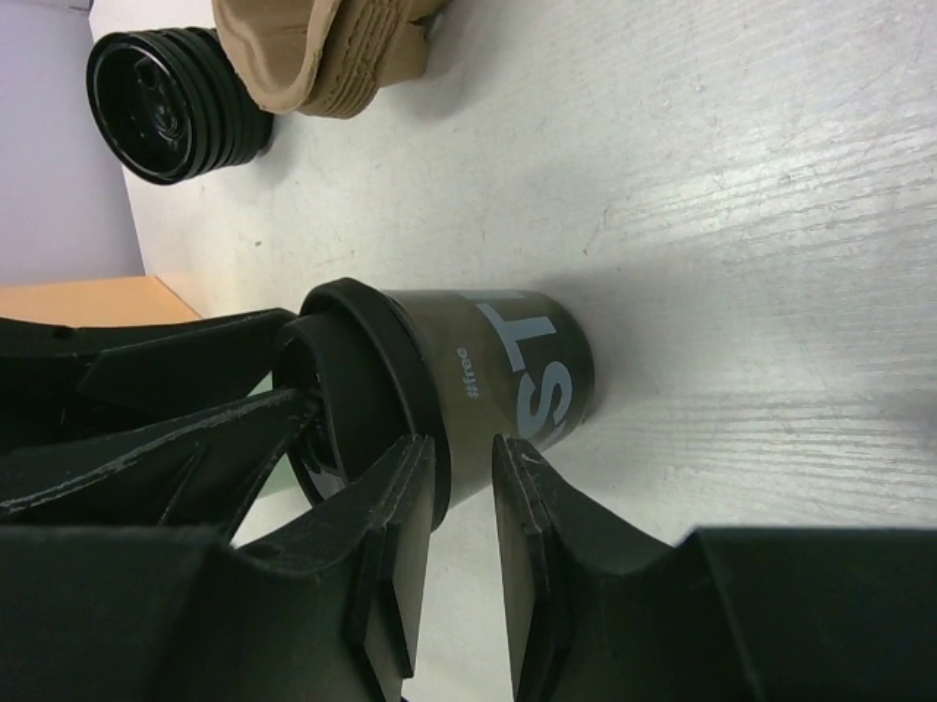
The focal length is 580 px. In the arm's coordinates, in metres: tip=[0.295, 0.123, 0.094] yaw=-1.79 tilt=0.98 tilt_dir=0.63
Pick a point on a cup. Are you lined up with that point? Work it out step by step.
Cup: at (454, 366)
Where the gripper would land if lowered vertically: (650, 352)
Offset right in the picture ≈ -0.015 m
Offset up in the picture ≈ 0.008 m, ignoring height (the point only appears below the landing spot because of the viewpoint)
Picture right, in the arm's axes = (cos(yaw), sin(yaw)) = (cos(-1.79), sin(-1.79)) = (-0.217, -0.976)
Picture up, in the arm's axes = (-sin(yaw), cos(yaw)) = (0.976, -0.217)
Move = offset right * picture right + offset up * picture up = -0.015 * (-0.217, -0.976) + 0.008 * (0.976, -0.217) = (0.011, 0.013) m
Target = tip + move = (0.295, 0.123) + (0.011, 0.013) = (0.306, 0.136) m
Length of the move = sqrt(0.011^2 + 0.013^2) = 0.017 m
Lined up (within 0.02 m)? 0.017 < 0.02, so yes
